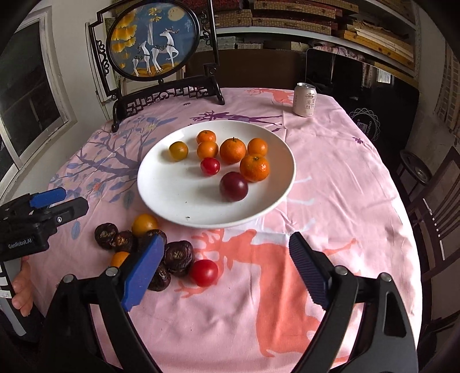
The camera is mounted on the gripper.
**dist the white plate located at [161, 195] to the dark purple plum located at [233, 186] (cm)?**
11.6 cm

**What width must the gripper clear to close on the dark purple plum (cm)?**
3.7 cm

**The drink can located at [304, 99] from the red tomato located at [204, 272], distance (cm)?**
46.2 cm

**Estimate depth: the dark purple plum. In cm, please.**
23.0 cm

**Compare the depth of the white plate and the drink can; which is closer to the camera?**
The white plate

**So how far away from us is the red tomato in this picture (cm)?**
16.9 cm

